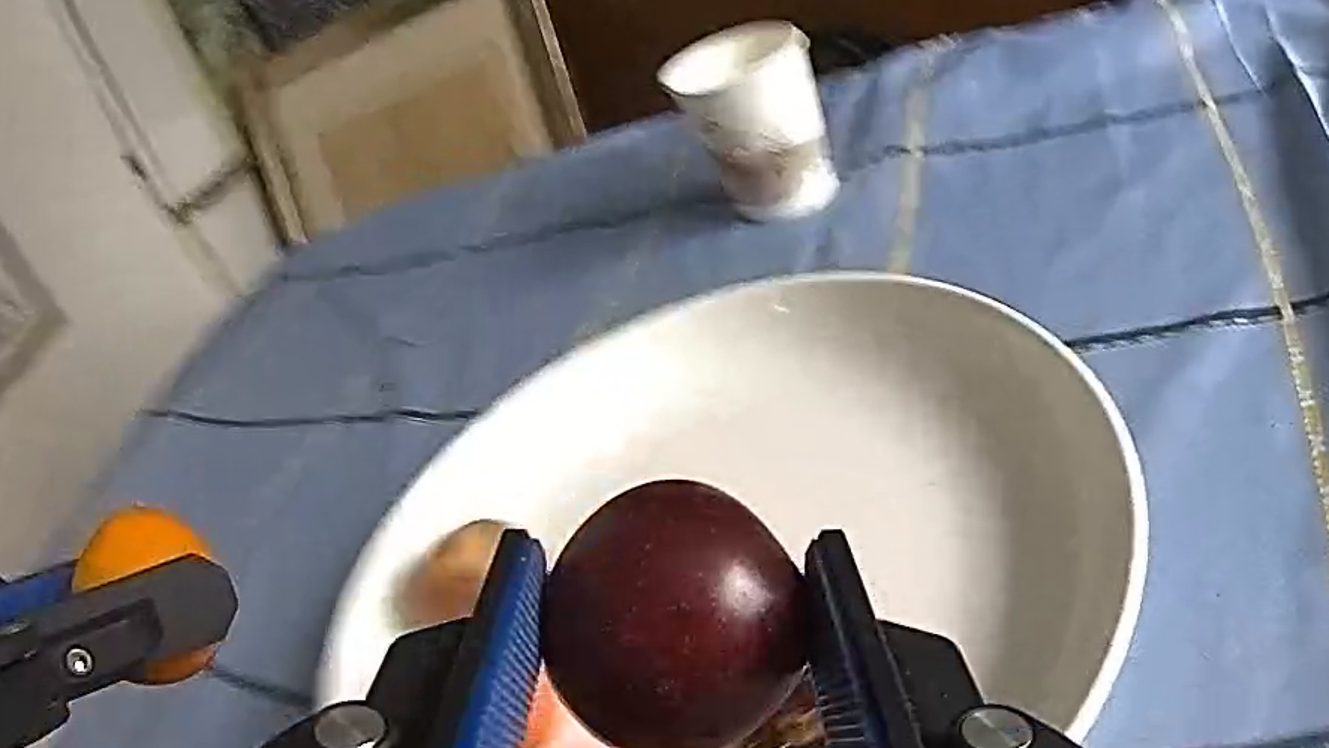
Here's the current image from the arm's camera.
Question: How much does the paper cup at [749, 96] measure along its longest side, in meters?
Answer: 0.104 m

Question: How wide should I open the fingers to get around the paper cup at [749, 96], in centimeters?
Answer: 6.3 cm

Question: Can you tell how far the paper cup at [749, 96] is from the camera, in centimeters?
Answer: 43.1 cm

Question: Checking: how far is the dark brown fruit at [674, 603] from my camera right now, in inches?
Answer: 4.2 in

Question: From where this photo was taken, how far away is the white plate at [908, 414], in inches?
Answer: 12.2 in

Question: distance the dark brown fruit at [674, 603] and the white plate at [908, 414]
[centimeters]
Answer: 21.7 cm

